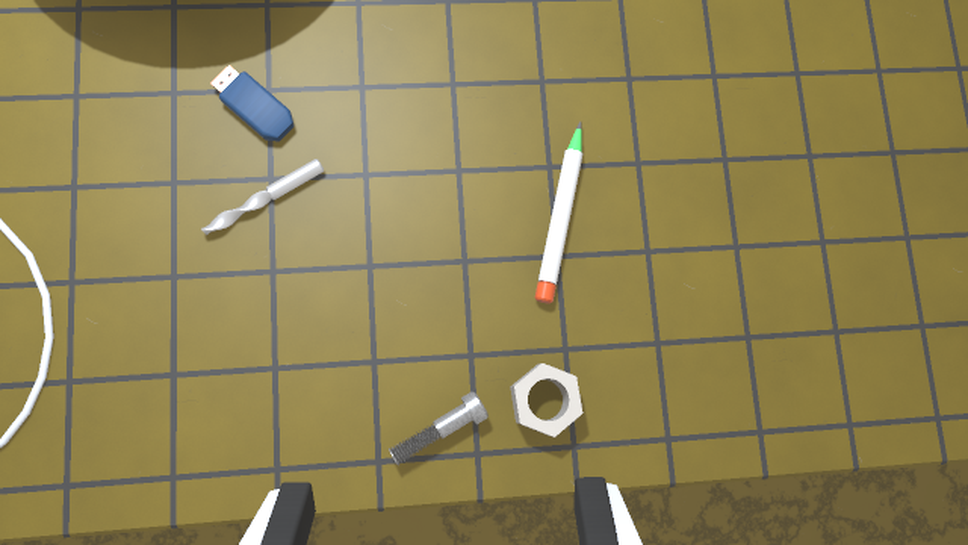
Left or right: which way must the jaws travel to line up with the bolt? Reply in plain English.

Left, as far as I can tell.

How far left or right should I steer the arm to line up with the plug? Reply in plain English.

Estimate: 11.3 centimetres left.

How far away along the pointing direction is the drill bit from the gripper fingertips? Reply in plain English.

Around 24.9 centimetres to go.

Which way is the drill bit, left or right of the gripper jaws? Reply in plain English.

Left, judging by the image.

Tool tip moves 55 centimetres along its heading. Still short of the plug afterwards? (Y/N)

N

Is the TCP nearer the spot at [369, 52] or the pen? Reply in plain English.

That would be the pen.

I want to point straight at the plug. In my camera view, up or down? Reply in plain English.

Move the hand up.

